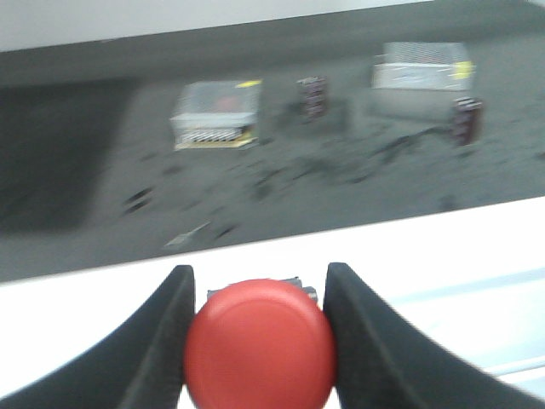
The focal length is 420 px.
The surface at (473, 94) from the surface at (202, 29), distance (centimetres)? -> 59.8 centimetres
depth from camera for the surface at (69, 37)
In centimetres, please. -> 92.4 centimetres
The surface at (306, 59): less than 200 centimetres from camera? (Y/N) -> Y
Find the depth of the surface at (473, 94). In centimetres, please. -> 61.9 centimetres
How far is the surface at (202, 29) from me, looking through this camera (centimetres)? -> 95.6 centimetres
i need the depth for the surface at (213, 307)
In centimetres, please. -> 9.1 centimetres
